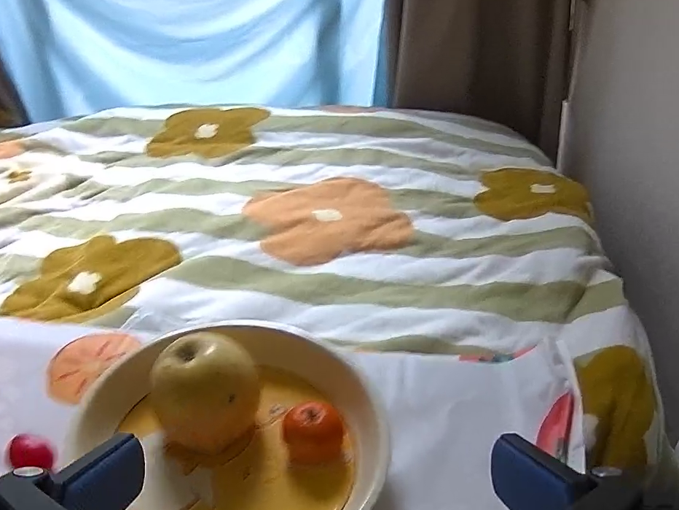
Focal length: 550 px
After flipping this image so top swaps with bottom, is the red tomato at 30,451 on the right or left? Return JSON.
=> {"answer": "left"}
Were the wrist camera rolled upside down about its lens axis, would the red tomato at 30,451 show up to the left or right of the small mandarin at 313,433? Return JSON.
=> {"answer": "right"}
